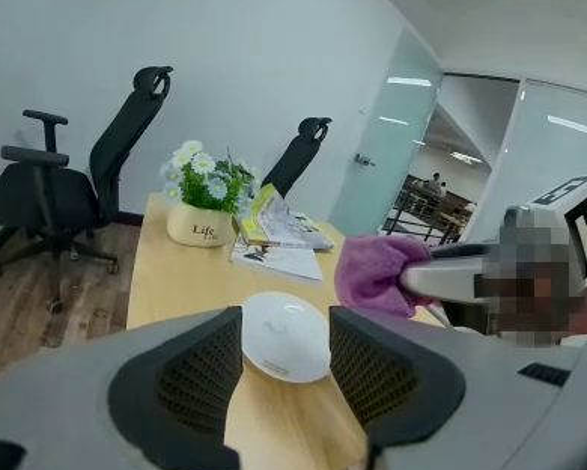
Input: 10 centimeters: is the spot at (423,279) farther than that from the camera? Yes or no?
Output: Yes
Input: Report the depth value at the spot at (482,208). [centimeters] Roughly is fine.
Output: 182 centimeters
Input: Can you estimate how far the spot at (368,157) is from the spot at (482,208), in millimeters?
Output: 1221 millimeters
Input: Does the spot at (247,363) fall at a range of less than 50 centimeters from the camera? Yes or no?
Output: Yes
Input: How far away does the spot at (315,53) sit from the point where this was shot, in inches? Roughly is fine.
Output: 54 inches
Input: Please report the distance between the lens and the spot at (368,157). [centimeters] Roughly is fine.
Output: 210 centimeters
